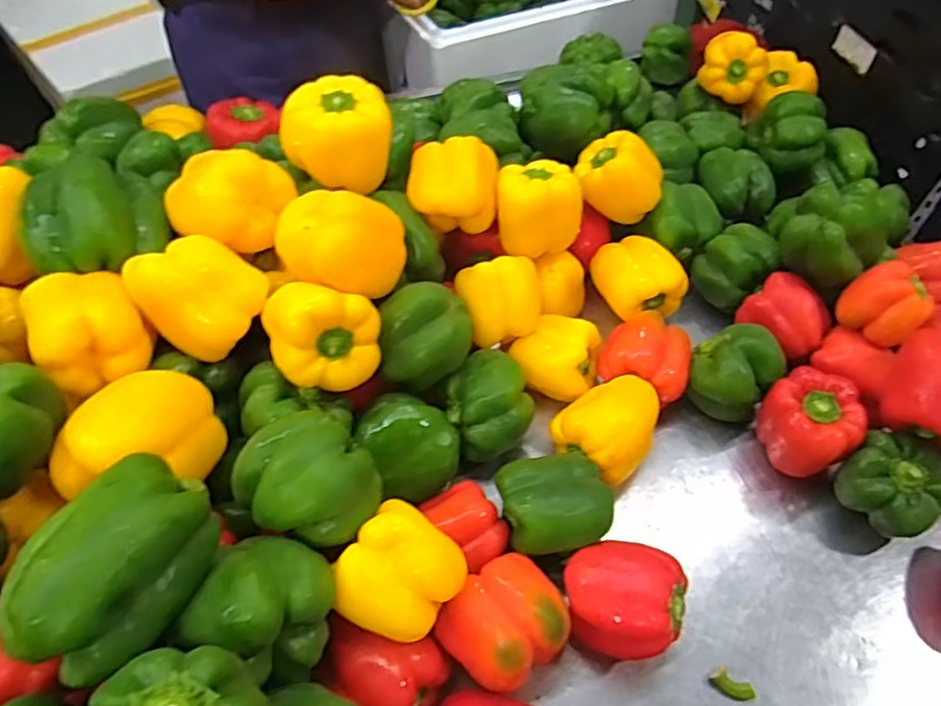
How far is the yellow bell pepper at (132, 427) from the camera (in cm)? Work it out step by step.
Edge pixels: (48, 462), (228, 435)
True size: about 13.3 cm
Apparent size = sqrt((228 - 48)^2 + (462 - 435)^2) = 182 px
Focal length: about 640 px
Distance = focal length * true size / apparent size = 640 * 13.3 / 182 = 46.8 cm
